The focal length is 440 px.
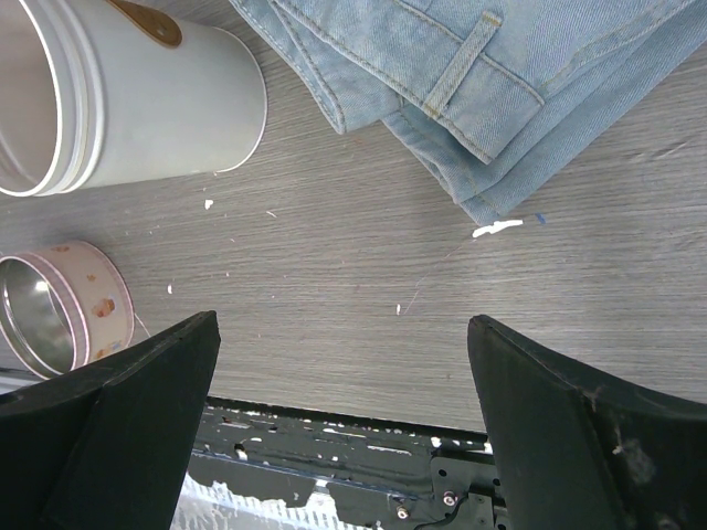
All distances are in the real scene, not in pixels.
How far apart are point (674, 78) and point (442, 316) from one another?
0.600 feet

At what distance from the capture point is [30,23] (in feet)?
0.80

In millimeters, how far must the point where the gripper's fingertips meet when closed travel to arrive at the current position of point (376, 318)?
181

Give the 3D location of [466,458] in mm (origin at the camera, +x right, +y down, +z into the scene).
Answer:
(89, 142, 324)

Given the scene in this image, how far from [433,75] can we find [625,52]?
0.301 feet

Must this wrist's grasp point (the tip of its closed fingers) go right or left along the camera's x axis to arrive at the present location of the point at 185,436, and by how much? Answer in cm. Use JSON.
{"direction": "left", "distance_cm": 4.3}

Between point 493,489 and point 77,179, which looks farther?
point 493,489

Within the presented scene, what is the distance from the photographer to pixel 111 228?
17.13 inches

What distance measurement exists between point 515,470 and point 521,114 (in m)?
0.18

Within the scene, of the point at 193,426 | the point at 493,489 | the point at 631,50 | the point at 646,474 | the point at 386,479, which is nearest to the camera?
the point at 646,474

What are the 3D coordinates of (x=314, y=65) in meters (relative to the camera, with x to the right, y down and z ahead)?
(-0.020, -0.125, 0.263)

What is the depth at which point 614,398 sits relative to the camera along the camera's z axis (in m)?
0.07

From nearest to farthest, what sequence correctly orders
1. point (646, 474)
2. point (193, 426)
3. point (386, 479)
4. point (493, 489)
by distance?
1. point (646, 474)
2. point (193, 426)
3. point (493, 489)
4. point (386, 479)

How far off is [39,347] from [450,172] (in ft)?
1.56

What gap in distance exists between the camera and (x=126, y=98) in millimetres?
216

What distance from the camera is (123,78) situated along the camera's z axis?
21.2cm

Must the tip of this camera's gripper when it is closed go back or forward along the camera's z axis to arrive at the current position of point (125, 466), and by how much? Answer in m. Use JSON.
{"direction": "back", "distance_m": 0.061}

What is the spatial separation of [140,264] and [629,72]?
419 mm

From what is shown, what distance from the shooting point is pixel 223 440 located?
449mm

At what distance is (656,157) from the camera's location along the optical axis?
0.22 meters

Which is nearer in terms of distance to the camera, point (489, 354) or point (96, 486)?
point (96, 486)

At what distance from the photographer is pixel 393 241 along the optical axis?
304 mm

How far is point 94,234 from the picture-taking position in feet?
1.48

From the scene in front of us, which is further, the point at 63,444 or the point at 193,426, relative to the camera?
the point at 193,426

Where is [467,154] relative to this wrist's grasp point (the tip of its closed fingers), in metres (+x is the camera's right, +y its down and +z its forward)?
(0.069, -0.082, 0.090)

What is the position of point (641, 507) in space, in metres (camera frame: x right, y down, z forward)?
(0.044, 0.036, 0.065)

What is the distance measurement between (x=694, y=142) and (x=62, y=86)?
0.30m
